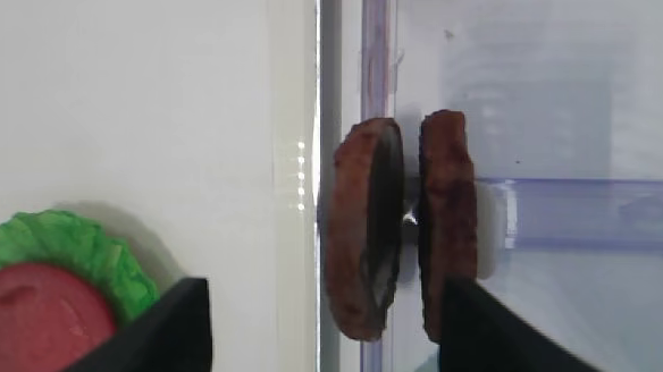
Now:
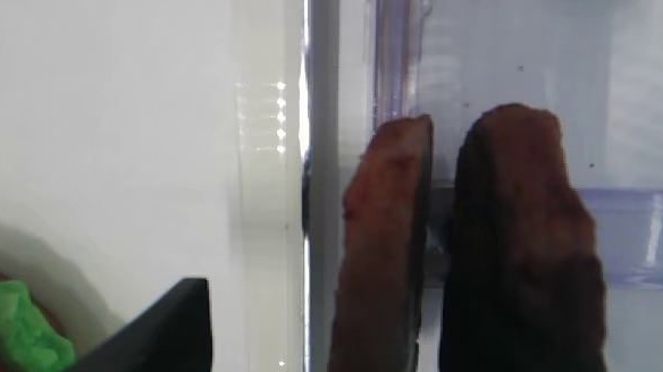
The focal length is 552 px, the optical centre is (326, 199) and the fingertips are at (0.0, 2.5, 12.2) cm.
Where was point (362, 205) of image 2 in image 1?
[344, 157]
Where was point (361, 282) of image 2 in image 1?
[343, 197]
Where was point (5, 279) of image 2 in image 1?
[111, 239]
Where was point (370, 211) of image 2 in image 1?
[348, 160]
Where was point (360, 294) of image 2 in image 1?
[342, 203]
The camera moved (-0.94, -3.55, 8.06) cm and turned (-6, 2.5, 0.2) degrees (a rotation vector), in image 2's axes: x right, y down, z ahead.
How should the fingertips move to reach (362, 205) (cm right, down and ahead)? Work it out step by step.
Match in image 1: (344, 157)
Lens distortion: small
Corrected for the turn = (344, 157) rotated by (6, -2.5, -0.2) degrees = (320, 98)
Disparity in y = 98 - 205 = -107 px
Pixels from centre = 98 - 199 = -101 px
Depth = (focal length * move down - pixels from centre * move ahead) / disparity = (552 * (-3.55) - (-101) * 8.06) / (-107) = (-1959.6 - (-814.06)) / (-107) = -1145.54 / (-107) = 10.7 cm
Right of the camera = (x - centre x) * depth / focal length = (362 - 326) * 10.7 / 552 = 0.7 cm
Down from the camera = (y - centre y) * depth / focal length = (205 - 199) * 10.7 / 552 = 0.1 cm
From the fingertips = (right, down, depth) - fingertips = (0.7, 0.1, 10.7) - (0.0, 2.5, 12.2) = (0.7, -2.4, -1.5) cm
Would the fingertips close on that exact spot? no
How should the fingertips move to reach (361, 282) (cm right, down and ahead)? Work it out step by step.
Match in image 1: (343, 197)
Lens distortion: small
Corrected for the turn = (343, 197) rotated by (6, -2.5, -0.2) degrees = (319, 139)
Disparity in y = 139 - 282 = -143 px
Pixels from centre = 139 - 199 = -60 px
Depth = (focal length * move down - pixels from centre * move ahead) / disparity = (552 * (-3.55) - (-60) * 8.06) / (-143) = (-1959.6 - (-483.6)) / (-143) = -1476 / (-143) = 10.3 cm
Right of the camera = (x - centre x) * depth / focal length = (361 - 326) * 10.3 / 552 = 0.7 cm
Down from the camera = (y - centre y) * depth / focal length = (282 - 199) * 10.3 / 552 = 1.5 cm
From the fingertips = (right, down, depth) - fingertips = (0.7, 1.5, 10.3) - (0.0, 2.5, 12.2) = (0.7, -1.0, -1.9) cm
Would the fingertips close on that exact spot? maybe
